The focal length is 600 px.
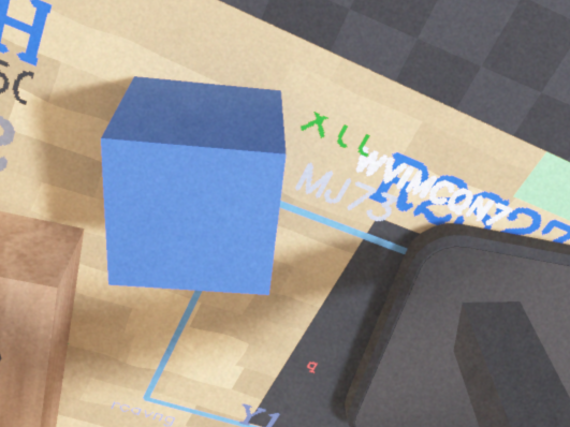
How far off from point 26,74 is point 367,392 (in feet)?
0.36

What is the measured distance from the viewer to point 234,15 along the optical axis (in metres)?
0.12

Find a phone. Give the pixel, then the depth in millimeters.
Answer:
(561, 309), 146 millimeters

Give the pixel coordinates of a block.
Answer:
(25, 327)

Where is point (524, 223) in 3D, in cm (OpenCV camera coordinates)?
(5.7, 0.2, 14.2)

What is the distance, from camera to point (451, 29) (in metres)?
0.12

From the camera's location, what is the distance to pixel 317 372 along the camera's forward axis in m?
0.17

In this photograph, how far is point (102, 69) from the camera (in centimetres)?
11.9

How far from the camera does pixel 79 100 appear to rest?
4.82 inches

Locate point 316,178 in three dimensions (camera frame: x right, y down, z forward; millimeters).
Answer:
(7, -8, 134)

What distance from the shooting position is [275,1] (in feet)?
0.37

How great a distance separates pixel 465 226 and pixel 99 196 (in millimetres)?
83

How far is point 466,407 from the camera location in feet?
0.53

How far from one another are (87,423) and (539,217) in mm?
134

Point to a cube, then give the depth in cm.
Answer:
(193, 186), 10.0 cm

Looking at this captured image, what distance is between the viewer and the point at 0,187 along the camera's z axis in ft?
0.43
